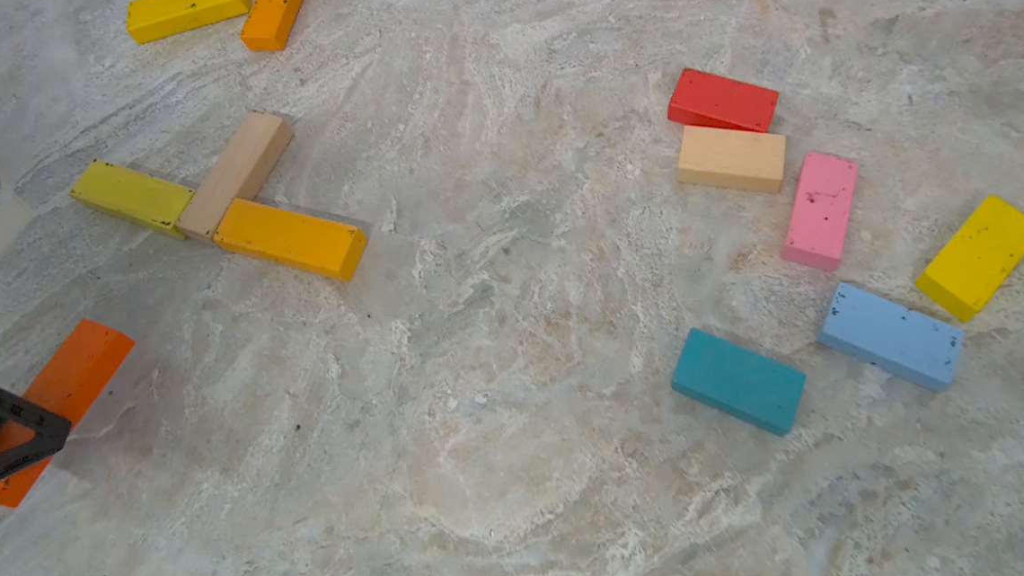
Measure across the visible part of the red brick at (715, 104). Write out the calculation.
Actual size ≈ 6.1 cm
Edges: (674, 94), (772, 119)
Size in the image = √((772 − 674)² + (119 − 94)²) = 101 px
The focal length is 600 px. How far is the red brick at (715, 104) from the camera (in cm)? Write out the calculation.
Depth = focal length × actual size ÷ size in the image = 600 × 6.1 ÷ 101 = 36.2 cm
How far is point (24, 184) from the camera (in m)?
0.425
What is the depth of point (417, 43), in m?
0.437
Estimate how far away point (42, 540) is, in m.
0.320
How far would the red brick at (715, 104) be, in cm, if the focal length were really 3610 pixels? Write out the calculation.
Depth = focal length × actual size ÷ size in the image = 3610 × 6.1 ÷ 101 = 218.0 cm
